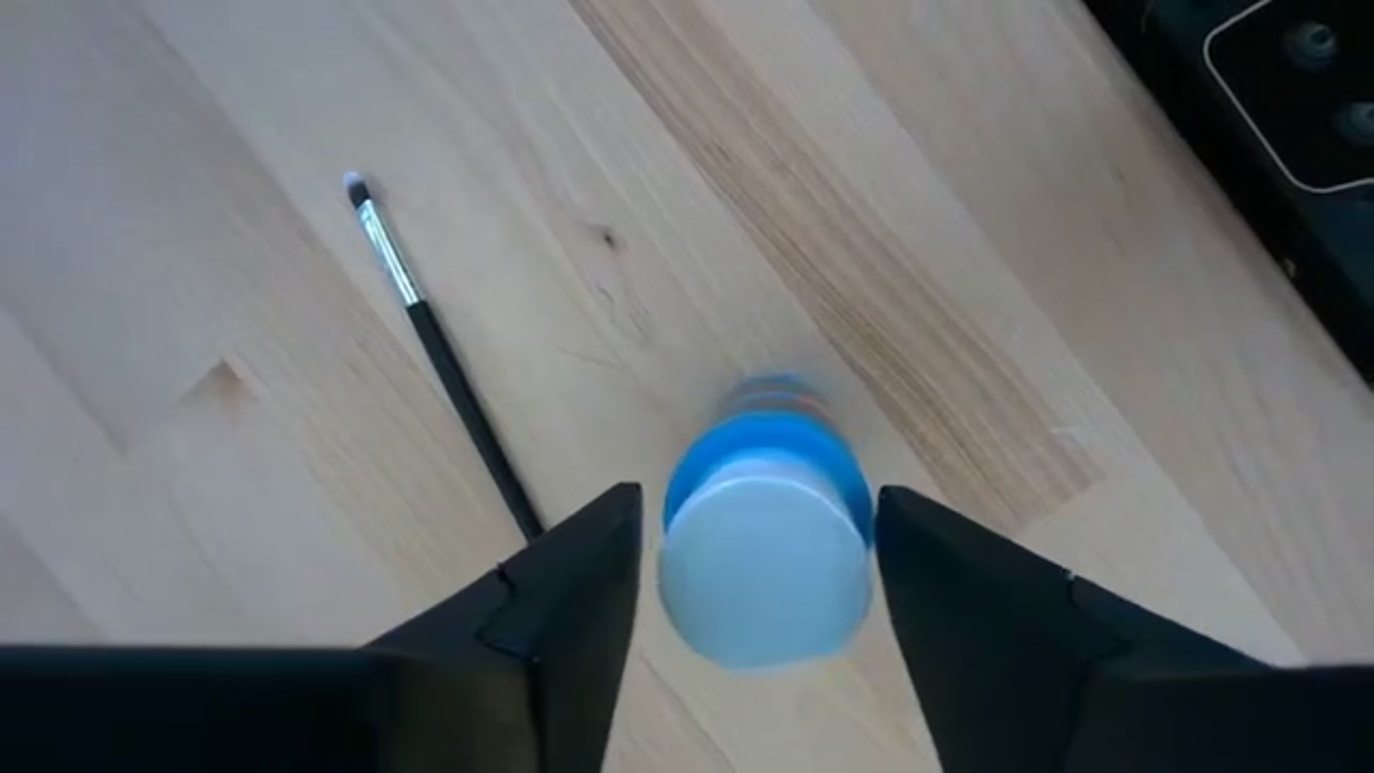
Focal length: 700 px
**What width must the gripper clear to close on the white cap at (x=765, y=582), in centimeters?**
2.6cm

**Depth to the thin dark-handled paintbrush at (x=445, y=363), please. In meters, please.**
0.190m

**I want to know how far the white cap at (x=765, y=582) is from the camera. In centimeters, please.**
8.7cm

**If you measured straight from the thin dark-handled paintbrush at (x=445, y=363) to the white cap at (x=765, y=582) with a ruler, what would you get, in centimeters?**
13.2cm

